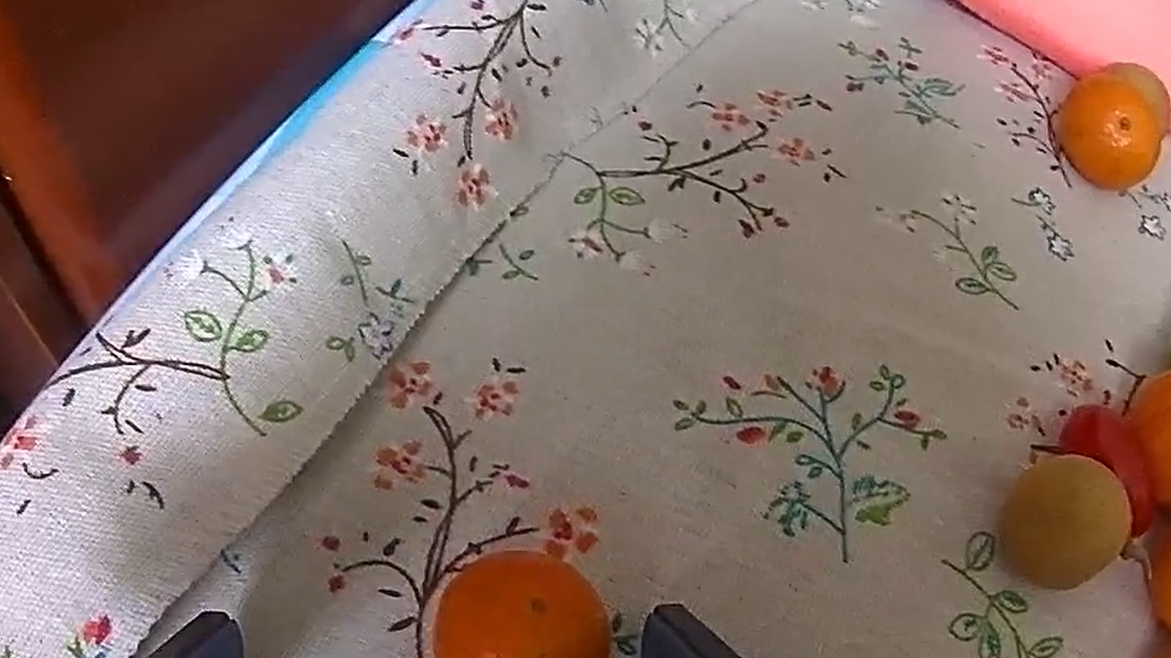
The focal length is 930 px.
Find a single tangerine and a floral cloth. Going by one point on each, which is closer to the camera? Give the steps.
Single tangerine: at (520, 637), depth ≈ 14.4 cm
Floral cloth: at (698, 242), depth ≈ 21.1 cm
Depths: 14.4 < 21.1
Answer: single tangerine
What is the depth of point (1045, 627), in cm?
16.2
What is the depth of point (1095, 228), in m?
0.215
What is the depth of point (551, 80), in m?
0.220
